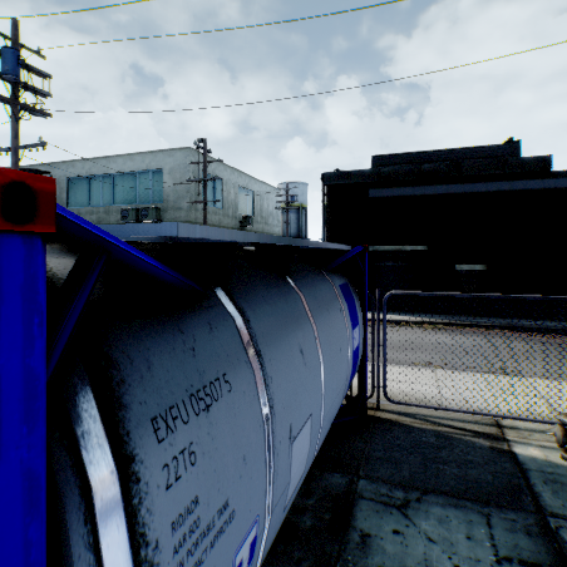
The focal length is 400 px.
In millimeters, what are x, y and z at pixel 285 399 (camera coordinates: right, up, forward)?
(1, -804, 2890)

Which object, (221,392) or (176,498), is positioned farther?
(221,392)

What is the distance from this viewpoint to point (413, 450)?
20.2ft

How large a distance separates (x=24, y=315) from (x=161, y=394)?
0.89m

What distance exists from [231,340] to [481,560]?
352 cm

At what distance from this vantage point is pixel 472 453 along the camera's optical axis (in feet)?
20.2

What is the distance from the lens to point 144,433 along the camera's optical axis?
1503mm

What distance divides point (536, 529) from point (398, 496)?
53.1 inches

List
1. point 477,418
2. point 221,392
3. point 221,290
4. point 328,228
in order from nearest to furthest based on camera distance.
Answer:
point 221,392
point 221,290
point 477,418
point 328,228

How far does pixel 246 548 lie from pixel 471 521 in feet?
11.2

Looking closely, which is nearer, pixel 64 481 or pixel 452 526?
pixel 64 481

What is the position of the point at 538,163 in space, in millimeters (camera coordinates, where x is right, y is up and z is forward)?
(11089, 5305, 18102)

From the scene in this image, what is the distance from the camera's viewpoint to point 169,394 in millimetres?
1708

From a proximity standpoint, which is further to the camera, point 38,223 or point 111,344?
point 111,344

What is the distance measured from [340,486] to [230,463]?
12.0ft

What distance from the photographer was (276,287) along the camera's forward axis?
3548mm

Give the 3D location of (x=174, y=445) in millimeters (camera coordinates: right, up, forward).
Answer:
(-444, -651, 1644)

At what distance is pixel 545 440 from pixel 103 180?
2944 centimetres

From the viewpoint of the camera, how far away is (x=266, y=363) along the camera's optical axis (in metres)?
2.69

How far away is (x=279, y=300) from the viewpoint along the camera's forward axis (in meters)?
3.39

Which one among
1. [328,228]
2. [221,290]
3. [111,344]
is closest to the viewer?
[111,344]

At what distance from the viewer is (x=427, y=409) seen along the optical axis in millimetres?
7775

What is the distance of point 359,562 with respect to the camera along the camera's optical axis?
3970 mm
